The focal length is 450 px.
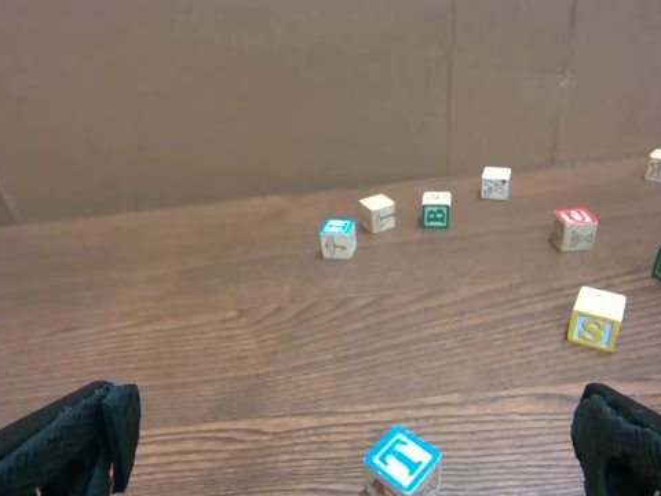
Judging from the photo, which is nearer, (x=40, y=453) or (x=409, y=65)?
(x=40, y=453)

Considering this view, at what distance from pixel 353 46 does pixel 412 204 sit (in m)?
0.21

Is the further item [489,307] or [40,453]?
[489,307]

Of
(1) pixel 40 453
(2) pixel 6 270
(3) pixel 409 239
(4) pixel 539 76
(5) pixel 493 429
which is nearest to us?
(1) pixel 40 453

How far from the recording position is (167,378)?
0.34 metres

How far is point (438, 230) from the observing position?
492mm

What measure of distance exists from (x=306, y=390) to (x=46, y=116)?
0.56 m

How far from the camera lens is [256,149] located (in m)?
0.62

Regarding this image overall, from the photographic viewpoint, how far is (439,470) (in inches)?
9.14

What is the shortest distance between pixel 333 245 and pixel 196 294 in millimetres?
144

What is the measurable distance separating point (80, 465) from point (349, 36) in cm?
55.3

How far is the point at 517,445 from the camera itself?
0.26 m

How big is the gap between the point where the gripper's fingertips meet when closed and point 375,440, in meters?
0.20

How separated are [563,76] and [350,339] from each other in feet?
1.49

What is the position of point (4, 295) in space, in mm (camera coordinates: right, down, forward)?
(-347, 51, 478)

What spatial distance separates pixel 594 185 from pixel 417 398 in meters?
0.41

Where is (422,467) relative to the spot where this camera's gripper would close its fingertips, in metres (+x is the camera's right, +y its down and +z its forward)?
(0.045, 0.076, 0.128)

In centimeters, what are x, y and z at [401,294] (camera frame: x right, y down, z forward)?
(6.3, 4.1, 40.0)

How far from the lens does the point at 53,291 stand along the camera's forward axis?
474mm

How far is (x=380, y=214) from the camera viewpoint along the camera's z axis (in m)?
0.49

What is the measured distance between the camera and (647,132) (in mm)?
598

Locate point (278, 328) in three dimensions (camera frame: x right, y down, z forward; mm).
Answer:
(-43, 68, 379)

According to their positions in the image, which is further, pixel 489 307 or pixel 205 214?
pixel 205 214

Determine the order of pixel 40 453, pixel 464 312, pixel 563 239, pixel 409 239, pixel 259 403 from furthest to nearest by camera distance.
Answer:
pixel 409 239 > pixel 563 239 > pixel 464 312 > pixel 259 403 > pixel 40 453

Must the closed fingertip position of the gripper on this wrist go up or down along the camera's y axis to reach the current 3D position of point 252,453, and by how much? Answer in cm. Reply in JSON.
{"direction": "down", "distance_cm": 9.4}

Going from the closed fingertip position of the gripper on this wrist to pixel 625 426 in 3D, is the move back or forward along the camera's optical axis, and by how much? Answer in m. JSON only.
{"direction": "back", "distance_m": 0.019}

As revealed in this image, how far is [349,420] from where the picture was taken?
0.29 m
